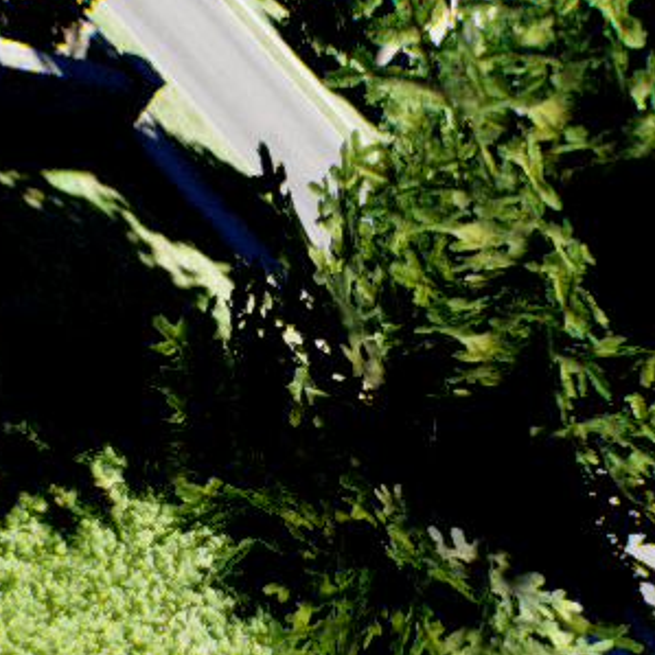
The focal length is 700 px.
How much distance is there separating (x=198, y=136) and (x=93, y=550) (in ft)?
27.4

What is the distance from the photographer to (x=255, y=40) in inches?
824

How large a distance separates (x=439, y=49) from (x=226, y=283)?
5085mm

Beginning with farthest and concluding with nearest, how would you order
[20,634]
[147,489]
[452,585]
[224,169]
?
1. [224,169]
2. [147,489]
3. [452,585]
4. [20,634]

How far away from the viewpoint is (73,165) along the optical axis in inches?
311

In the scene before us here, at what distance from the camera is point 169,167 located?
9686mm

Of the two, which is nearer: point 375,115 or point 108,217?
point 108,217

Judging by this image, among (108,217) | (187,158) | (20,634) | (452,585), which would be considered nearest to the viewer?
(20,634)

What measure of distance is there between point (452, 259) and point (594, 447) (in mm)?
1446

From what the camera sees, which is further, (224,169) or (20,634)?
(224,169)

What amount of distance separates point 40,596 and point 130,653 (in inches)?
25.9

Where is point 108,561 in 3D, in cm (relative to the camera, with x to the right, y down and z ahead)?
(-146, 156, 439)

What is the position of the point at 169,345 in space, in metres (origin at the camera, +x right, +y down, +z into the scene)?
(-1.00, 0.13, 4.37)

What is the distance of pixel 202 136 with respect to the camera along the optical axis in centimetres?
1158

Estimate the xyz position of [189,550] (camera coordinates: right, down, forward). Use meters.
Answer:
(-1.02, 1.65, 4.90)

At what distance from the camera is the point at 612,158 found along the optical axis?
364 cm

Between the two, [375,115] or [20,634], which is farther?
[375,115]

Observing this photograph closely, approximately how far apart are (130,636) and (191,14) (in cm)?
1634

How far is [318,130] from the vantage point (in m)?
19.6

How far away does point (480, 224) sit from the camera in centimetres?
389

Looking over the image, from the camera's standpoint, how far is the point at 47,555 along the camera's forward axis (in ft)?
13.0

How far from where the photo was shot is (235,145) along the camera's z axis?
513 inches

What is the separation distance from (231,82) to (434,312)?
1366 cm
